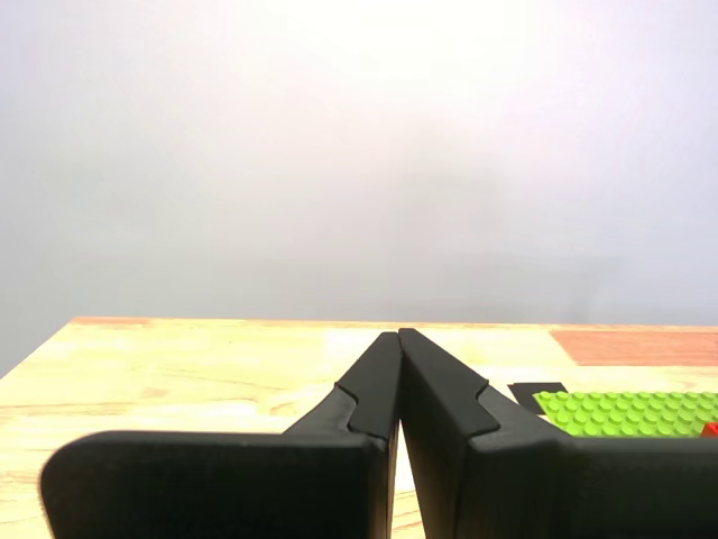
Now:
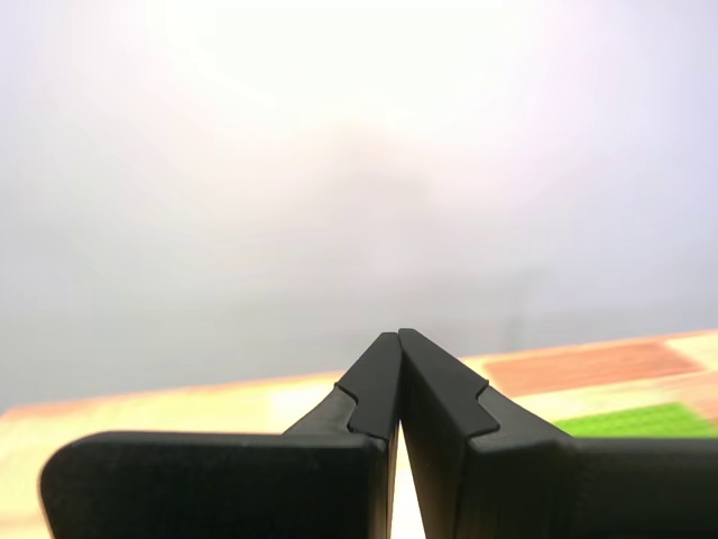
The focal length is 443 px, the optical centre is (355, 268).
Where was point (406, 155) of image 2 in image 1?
[483, 122]
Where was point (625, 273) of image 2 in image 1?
[713, 273]
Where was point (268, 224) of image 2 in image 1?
[333, 181]
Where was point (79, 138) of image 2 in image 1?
[161, 80]
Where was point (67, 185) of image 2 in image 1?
[147, 126]
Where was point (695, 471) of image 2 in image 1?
on the gripper
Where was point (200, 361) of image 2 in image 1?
[253, 313]
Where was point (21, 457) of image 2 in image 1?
[87, 355]
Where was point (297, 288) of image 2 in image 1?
[356, 250]
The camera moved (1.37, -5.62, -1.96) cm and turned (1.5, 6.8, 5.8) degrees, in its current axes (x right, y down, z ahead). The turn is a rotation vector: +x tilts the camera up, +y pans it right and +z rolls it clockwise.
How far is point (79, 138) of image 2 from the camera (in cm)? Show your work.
In image 1: (161, 80)
Lens distortion: small
With the camera's turn undone = (161, 80) rotated by (-1.5, -6.8, -5.8) degrees = (78, 106)
Parallax in y = 106 − 138 = -32 px
Pixels from centre = 106 − 268 = -162 px
Depth = (focal length × move down − pixels from centre × move ahead) / parallax = (443 × (-5.62) − (-162) × (-1.96)) / (-32) = (-2489.66 − 317.52) / (-32) = -2807.18 / (-32) = 87.7 cm
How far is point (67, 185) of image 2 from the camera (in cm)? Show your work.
In image 1: (147, 126)
Lens distortion: small
With the camera's turn undone = (147, 126) rotated by (-1.5, -6.8, -5.8) degrees = (67, 155)
Parallax in y = 155 − 185 = -30 px
Pixels from centre = 155 − 268 = -113 px
Depth = (focal length × move down − pixels from centre × move ahead) / parallax = (443 × (-5.62) − (-113) × (-1.96)) / (-30) = (-2489.66 − 221.48) / (-30) = -2711.14 / (-30) = 90.4 cm
